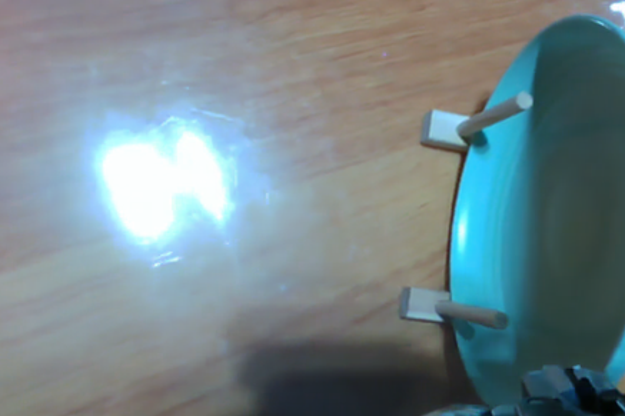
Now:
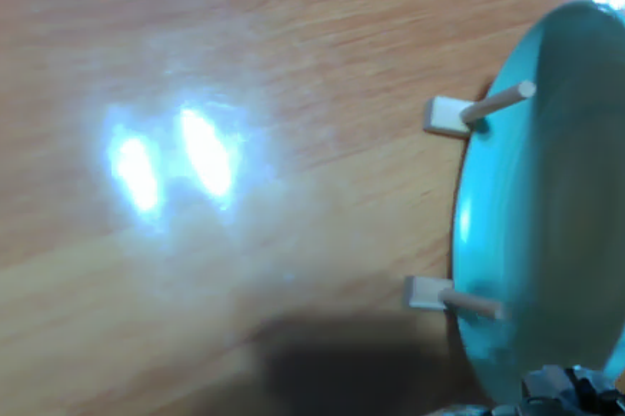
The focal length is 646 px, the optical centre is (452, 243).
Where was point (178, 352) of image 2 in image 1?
[169, 363]
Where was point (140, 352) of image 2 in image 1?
[132, 362]
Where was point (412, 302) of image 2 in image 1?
[408, 313]
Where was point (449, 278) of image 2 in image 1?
[446, 289]
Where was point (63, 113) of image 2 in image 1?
[60, 120]
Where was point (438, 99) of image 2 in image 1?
[435, 113]
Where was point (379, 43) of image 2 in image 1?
[377, 57]
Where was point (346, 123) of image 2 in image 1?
[343, 135]
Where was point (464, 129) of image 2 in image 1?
[461, 143]
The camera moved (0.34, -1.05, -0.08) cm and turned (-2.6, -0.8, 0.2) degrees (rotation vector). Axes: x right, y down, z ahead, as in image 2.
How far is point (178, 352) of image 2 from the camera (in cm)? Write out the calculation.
In image 1: (169, 363)
Lens distortion: small
Without the rotation = (169, 363) rotated by (2.6, 0.8, -0.2) degrees = (182, 333)
Shift in y = 333 - 352 = -19 px
Pixels from centre = 333 - 243 = 90 px
Depth = (focal length * move down - pixels from centre * move ahead) / shift = (646 * (-1.05) - 90 * (-0.08)) / (-19) = (-678.3 - (-7.2)) / (-19) = -671.1 / (-19) = 35.3 cm
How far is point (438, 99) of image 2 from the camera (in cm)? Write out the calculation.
In image 1: (435, 113)
Lens distortion: small
Without the rotation = (435, 113) rotated by (2.6, 0.8, -0.2) degrees = (443, 82)
Shift in y = 82 - 99 = -17 px
Pixels from centre = 82 - 243 = -161 px
Depth = (focal length * move down - pixels from centre * move ahead) / shift = (646 * (-1.05) - (-161) * (-0.08)) / (-17) = (-678.3 - 12.88) / (-17) = -691.18 / (-17) = 40.7 cm
